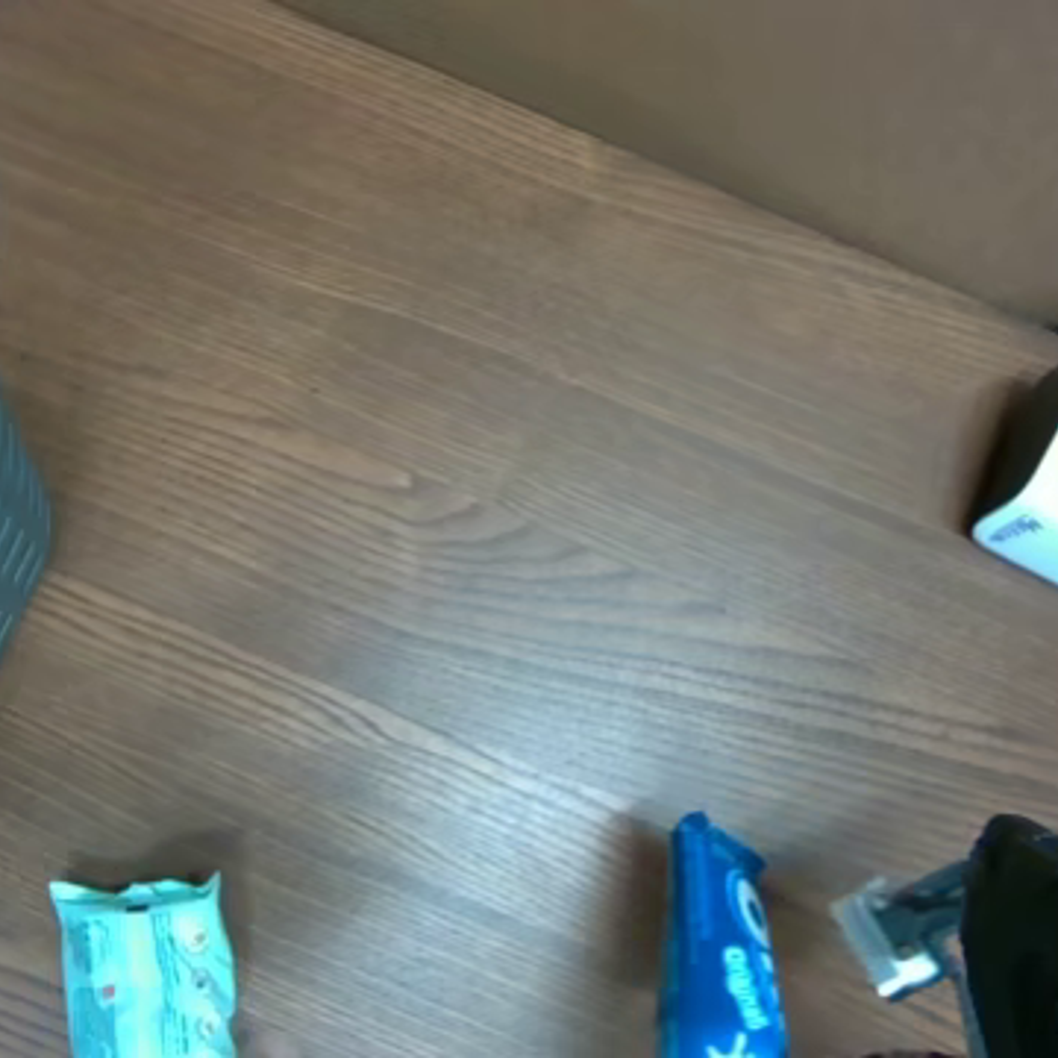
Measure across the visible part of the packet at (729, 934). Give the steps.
Actual span ≈ 4.3 cm
Edges: (665, 934), (768, 934)
Apparent span = 768 - 665 = 103 px
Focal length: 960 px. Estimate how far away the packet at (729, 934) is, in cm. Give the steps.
Distance = focal length · actual span / apparent span = 960 · 4.3 / 103 = 40.1 cm
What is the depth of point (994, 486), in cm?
55.1
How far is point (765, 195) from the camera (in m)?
0.603
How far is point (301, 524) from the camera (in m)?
0.505
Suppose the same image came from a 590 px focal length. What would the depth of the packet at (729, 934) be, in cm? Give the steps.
Distance = focal length · actual span / apparent span = 590 · 4.3 / 103 = 24.6 cm
